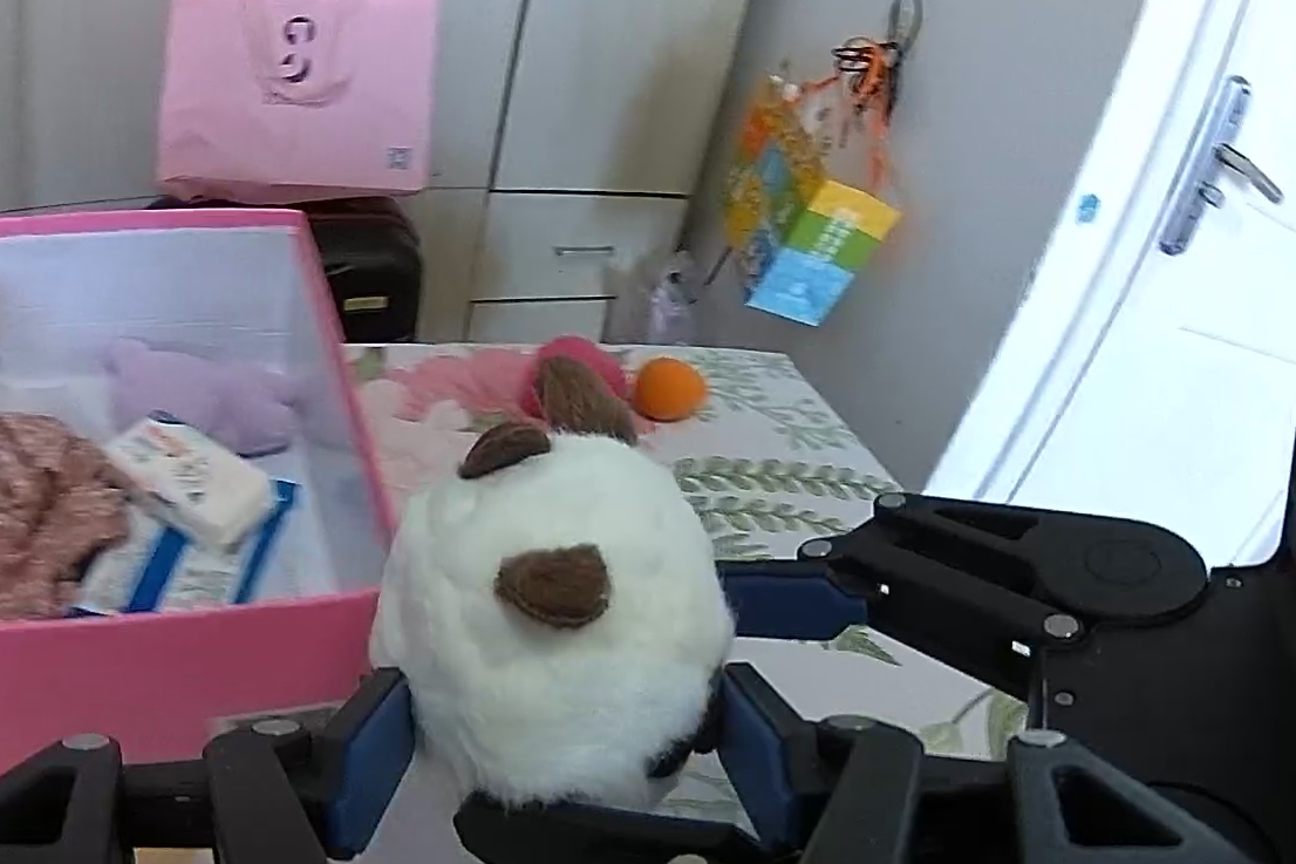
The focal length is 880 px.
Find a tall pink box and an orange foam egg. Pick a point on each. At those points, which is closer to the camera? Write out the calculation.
Tall pink box: pixel (12, 317), depth ≈ 42.0 cm
Orange foam egg: pixel (669, 390), depth ≈ 55.4 cm
Depths: 42.0 < 55.4
Closer: tall pink box
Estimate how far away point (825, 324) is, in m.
1.072
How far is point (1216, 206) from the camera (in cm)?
70.7
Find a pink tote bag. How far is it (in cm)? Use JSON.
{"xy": [299, 83], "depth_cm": 88.4}
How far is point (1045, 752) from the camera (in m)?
0.089
